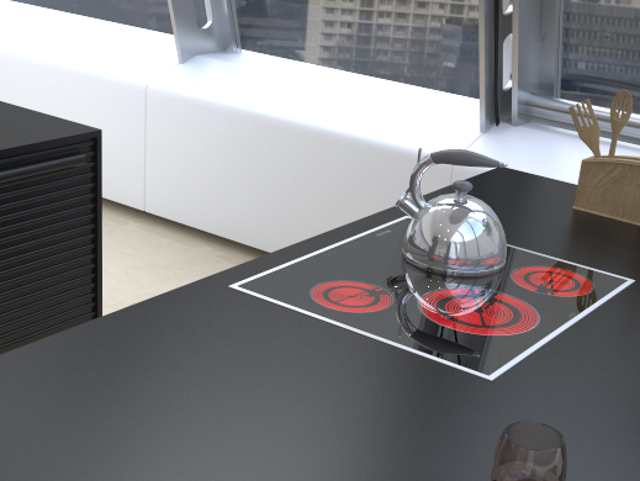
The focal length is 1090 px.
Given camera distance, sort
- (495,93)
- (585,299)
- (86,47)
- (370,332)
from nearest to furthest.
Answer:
1. (370,332)
2. (585,299)
3. (495,93)
4. (86,47)

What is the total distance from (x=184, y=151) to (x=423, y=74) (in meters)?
1.08

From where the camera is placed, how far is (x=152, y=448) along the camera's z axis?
149 centimetres

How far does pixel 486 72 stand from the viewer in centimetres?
399

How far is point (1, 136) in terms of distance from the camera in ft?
9.73

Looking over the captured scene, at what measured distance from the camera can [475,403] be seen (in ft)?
5.53

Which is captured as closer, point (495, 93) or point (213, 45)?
point (495, 93)

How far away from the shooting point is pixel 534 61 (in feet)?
13.4

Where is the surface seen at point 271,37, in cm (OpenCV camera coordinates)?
(-21, -90, 496)

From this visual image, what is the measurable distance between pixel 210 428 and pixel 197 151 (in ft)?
10.6

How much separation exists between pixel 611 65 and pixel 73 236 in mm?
2062

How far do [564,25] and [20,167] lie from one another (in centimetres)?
212

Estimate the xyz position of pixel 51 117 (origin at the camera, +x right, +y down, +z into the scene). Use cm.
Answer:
(-78, -35, 320)

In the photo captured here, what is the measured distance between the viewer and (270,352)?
1.81m

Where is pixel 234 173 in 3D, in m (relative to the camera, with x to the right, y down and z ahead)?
(-0.36, -0.28, 4.61)

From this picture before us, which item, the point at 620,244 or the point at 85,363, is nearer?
the point at 85,363

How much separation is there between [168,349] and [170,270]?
2.70 m

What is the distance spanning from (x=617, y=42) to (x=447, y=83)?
772mm

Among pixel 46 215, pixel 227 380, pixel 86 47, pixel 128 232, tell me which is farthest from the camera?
pixel 86 47

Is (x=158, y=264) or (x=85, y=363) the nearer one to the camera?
(x=85, y=363)

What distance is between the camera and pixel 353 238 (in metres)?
2.38

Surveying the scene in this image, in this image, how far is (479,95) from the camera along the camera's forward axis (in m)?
4.43

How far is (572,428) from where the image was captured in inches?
64.3
